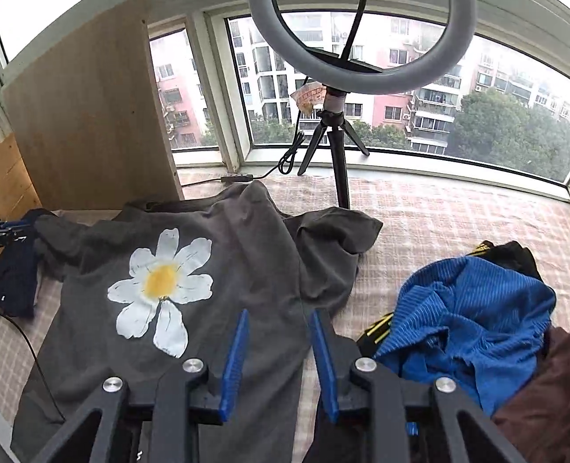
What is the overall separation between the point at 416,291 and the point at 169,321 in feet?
1.093

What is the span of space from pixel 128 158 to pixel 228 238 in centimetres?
25.1

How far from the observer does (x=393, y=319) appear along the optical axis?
0.950 feet

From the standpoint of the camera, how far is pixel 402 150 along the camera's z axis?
0.540 metres

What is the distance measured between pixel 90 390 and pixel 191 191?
0.414 m

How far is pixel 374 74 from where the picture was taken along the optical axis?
0.263 meters

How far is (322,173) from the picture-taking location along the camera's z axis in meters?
0.517

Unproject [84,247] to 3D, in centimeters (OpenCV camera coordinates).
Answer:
(-40.5, 2.8, 44.0)

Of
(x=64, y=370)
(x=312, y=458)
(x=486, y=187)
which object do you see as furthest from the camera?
(x=486, y=187)

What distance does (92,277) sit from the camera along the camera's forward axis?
1.329 ft

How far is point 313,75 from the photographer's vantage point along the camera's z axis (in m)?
0.301

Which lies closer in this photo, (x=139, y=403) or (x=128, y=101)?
(x=139, y=403)

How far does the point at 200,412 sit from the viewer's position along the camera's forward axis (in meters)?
0.065

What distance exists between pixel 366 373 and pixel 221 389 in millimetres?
45

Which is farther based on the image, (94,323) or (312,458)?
(94,323)

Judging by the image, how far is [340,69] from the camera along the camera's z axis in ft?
0.926

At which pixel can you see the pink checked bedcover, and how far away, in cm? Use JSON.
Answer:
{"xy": [455, 223], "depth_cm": 41.2}

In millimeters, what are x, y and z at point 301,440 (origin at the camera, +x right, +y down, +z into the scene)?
(20, 234, 240)
